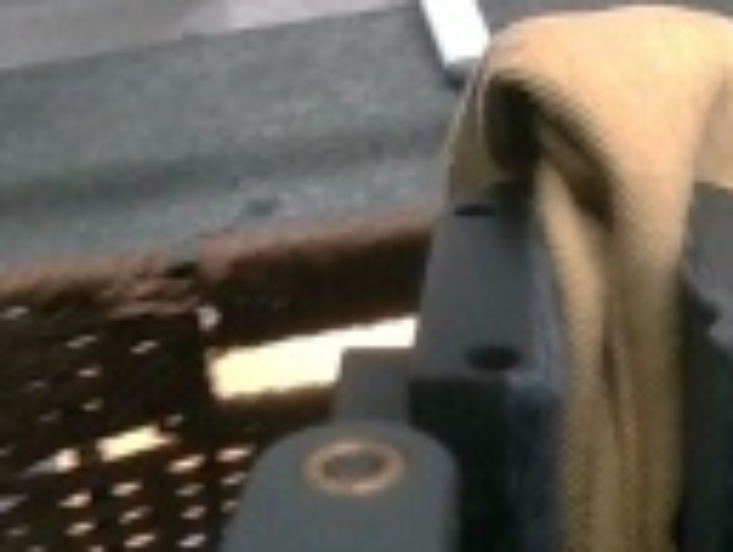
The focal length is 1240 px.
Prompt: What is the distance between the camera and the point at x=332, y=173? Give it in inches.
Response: 56.5 in

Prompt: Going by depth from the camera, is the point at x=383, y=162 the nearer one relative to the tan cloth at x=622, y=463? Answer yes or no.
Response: no

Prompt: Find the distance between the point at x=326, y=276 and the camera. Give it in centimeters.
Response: 24.8 cm

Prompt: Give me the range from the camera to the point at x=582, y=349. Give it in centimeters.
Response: 9.4 cm

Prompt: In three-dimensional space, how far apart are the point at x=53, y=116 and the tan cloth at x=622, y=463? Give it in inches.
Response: 58.2 in

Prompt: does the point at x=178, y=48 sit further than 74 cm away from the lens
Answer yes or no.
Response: yes

